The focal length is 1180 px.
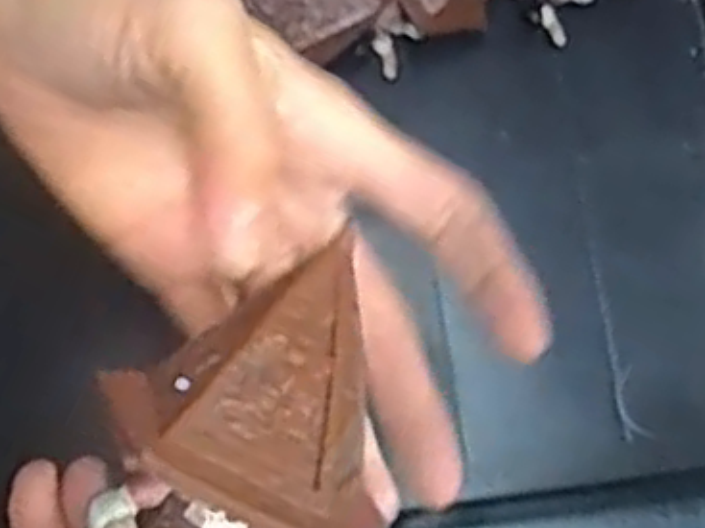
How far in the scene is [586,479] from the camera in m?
0.50

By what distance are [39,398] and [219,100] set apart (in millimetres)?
333

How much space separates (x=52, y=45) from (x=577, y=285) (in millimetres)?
315

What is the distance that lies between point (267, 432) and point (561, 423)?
0.29m

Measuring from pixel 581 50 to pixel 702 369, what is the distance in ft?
0.49

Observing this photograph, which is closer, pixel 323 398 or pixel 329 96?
pixel 323 398

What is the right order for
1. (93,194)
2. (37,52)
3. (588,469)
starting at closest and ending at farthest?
(37,52) → (93,194) → (588,469)

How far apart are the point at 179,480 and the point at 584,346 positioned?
1.053 ft

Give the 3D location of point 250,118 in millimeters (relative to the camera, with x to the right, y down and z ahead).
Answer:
(-21, -31, 246)

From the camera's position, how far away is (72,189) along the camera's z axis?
29.8 centimetres

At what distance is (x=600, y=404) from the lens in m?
0.51

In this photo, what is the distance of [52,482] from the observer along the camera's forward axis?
250 millimetres

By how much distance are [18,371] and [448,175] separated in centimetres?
31.6

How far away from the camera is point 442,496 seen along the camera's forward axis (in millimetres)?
293

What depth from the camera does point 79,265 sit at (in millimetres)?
553

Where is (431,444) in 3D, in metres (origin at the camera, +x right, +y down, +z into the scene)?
(0.019, 0.044, 0.293)

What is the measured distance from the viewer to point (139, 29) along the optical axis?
24.8 centimetres

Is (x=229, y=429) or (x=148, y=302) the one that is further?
(x=148, y=302)

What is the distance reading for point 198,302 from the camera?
11.90 inches

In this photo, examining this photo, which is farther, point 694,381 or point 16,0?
point 694,381

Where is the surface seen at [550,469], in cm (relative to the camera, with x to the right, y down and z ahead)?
(8.4, 8.7, 50.6)

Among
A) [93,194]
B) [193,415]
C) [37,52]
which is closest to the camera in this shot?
[193,415]

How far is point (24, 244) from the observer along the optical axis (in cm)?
55.2
